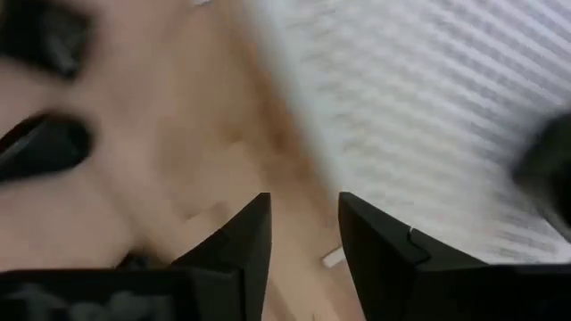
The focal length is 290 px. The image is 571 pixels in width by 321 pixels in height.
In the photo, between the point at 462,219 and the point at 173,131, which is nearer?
the point at 173,131

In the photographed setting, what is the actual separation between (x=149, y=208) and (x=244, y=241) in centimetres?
23.6

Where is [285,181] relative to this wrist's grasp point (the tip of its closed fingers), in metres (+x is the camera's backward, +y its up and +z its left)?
(-0.198, -0.006, 0.010)

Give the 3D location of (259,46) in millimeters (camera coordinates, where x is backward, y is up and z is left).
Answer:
(-282, 108, 25)

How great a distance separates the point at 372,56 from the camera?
1.044 feet

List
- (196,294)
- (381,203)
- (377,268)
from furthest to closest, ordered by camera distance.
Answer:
(381,203) → (377,268) → (196,294)

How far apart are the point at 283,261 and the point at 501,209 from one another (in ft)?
1.022

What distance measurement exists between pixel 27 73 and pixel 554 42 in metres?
0.579

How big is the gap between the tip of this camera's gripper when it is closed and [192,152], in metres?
0.196

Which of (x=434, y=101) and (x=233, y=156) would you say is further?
(x=434, y=101)

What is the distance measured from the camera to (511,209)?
1.308 ft

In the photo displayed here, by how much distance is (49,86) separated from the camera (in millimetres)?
237

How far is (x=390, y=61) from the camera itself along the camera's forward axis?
325 millimetres

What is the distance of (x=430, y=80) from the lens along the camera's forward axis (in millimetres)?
343

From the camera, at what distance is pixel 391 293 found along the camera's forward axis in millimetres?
69

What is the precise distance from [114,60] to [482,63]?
1.328ft

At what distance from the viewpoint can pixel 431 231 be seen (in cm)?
37.0

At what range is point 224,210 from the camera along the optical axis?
29.2cm

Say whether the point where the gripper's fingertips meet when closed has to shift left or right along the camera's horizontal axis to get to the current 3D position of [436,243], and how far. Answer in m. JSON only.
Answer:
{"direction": "right", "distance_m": 0.025}

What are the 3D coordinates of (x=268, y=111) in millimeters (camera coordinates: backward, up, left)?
(-293, 48, 15)

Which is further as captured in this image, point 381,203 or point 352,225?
point 381,203

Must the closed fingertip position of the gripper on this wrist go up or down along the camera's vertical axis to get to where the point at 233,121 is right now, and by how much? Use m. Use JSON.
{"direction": "up", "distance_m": 0.054}

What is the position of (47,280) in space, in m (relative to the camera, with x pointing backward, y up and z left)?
(-0.035, -0.015, 0.028)

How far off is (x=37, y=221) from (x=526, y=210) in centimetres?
57.5

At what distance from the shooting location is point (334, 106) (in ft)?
1.025

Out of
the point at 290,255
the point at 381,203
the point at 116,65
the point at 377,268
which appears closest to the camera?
the point at 377,268

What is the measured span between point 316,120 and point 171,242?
0.620 ft
